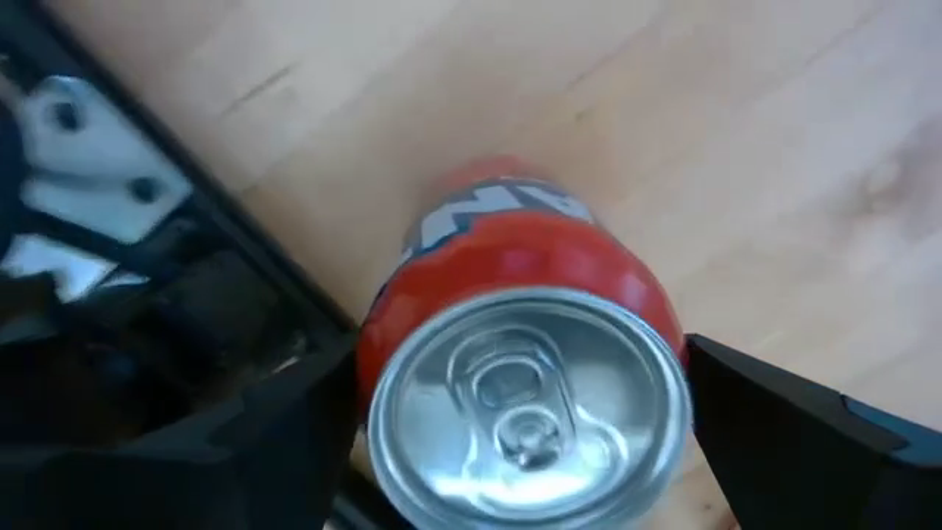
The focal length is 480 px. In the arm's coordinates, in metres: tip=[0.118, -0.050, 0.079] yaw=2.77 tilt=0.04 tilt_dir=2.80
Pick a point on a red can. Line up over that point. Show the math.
Red can: at (524, 384)
Going straight down, the gripper lands at: (519, 353)
Gap right in the picture ≈ -0.002 m
Gap up in the picture ≈ 0.006 m (as if seen from straight overhead; perspective puts the point's pixel below the landing spot)
Picture right, in the arm's axes = (cos(yaw), sin(yaw)) = (cos(2.77), sin(2.77)) = (-0.932, 0.363)
Picture up, in the arm's axes = (-sin(yaw), cos(yaw)) = (-0.363, -0.932)
Move = gap right · picture right + gap up · picture up = -0.002 · (-0.932, 0.363) + 0.006 · (-0.363, -0.932) = (0.000, -0.006) m
Target = tip + move = (0.118, -0.050) + (0.000, -0.006) = (0.118, -0.056) m
Length of the move = √(0.000² + (-0.006)²) = 0.006 m
Lined up before moving (within 0.02 m)? 0.006 < 0.02, so yes
